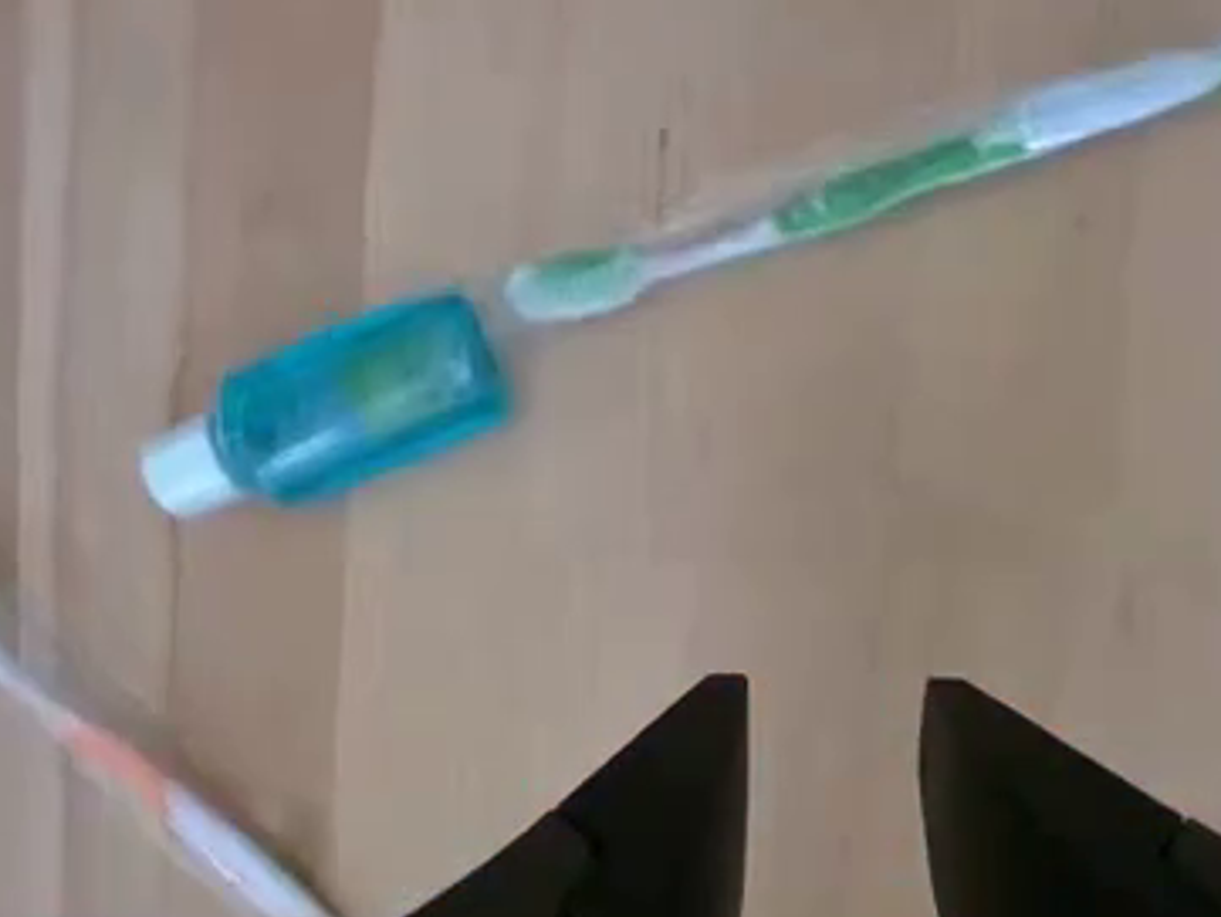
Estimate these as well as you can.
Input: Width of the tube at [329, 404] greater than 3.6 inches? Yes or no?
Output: No
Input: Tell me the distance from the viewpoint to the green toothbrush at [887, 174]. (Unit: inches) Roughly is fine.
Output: 10 inches
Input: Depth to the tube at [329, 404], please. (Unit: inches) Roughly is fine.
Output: 10 inches
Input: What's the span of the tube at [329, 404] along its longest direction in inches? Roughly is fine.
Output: 4 inches
